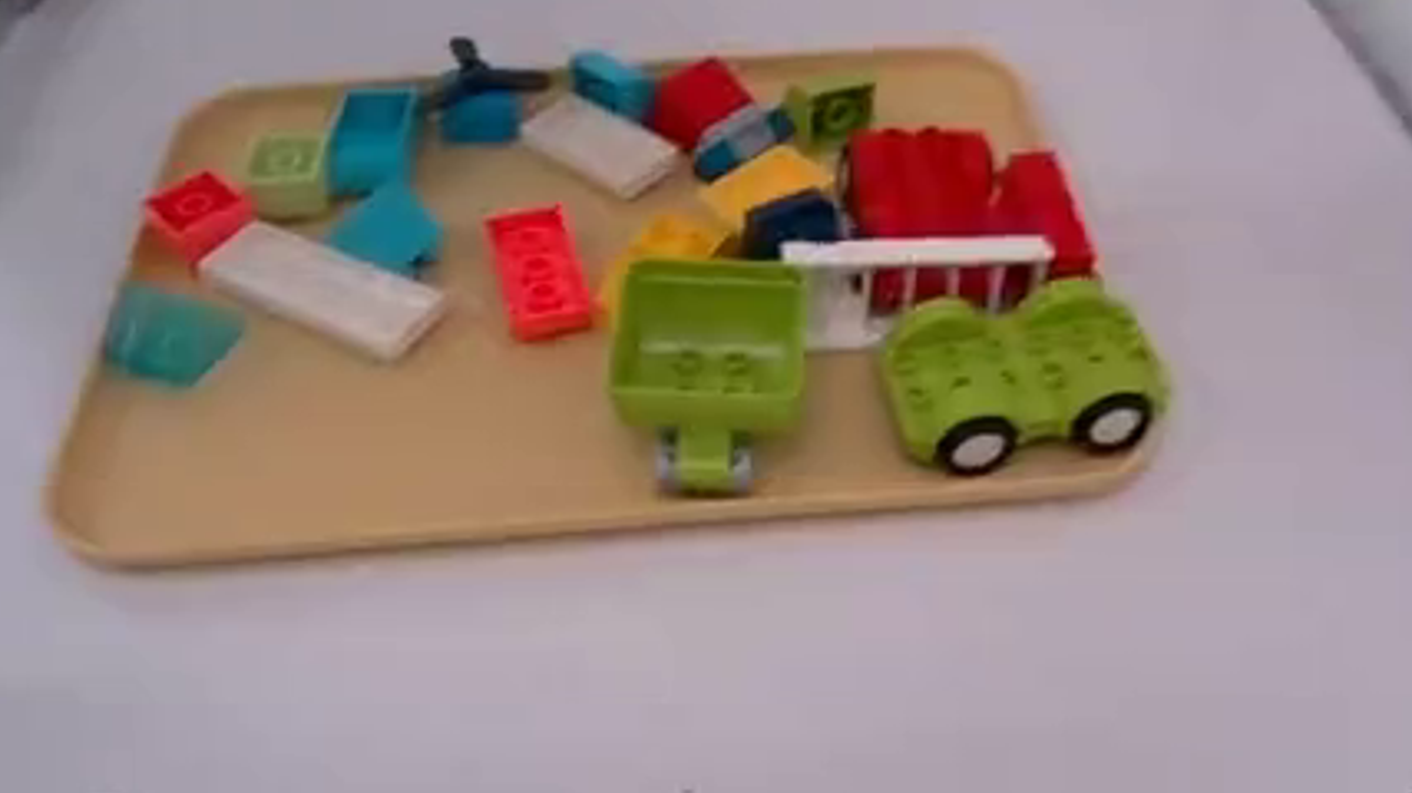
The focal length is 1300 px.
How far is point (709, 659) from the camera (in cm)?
40.2
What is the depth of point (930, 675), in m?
0.40
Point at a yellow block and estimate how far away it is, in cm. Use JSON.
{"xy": [785, 173], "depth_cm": 52.5}
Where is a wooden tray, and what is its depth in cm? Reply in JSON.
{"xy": [309, 447], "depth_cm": 45.7}
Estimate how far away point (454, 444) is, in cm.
45.8
